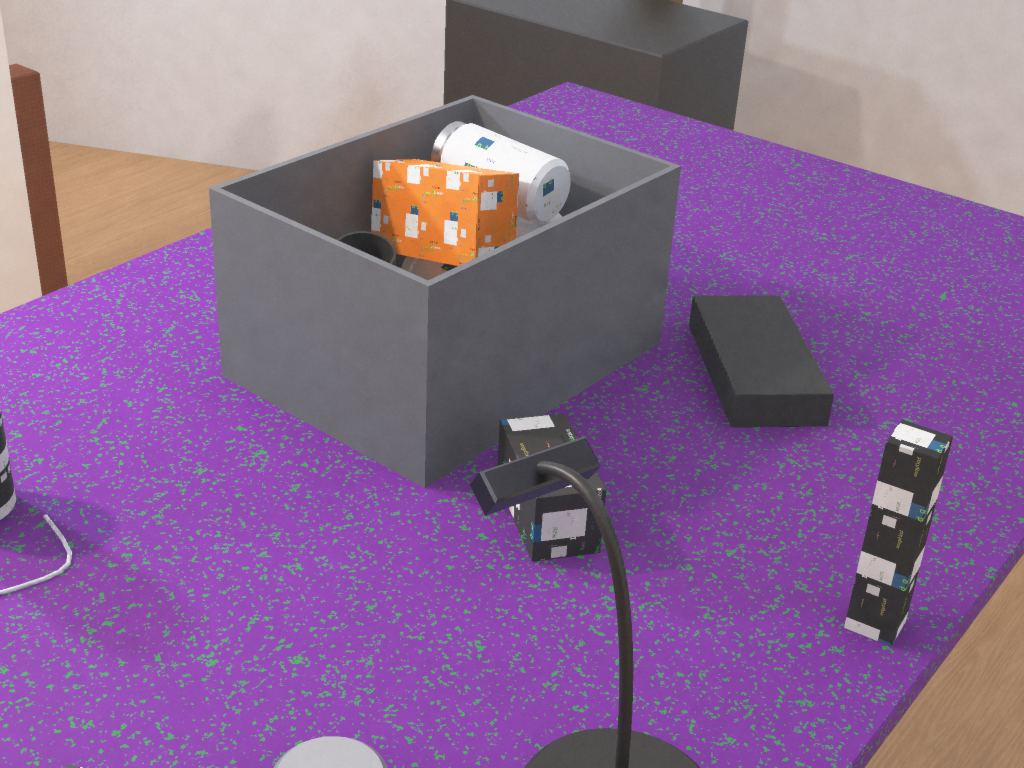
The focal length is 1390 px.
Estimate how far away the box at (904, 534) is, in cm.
109.4
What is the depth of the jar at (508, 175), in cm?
160.5
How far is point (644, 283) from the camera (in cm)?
153.1
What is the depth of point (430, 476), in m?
1.344
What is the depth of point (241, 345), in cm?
145.7
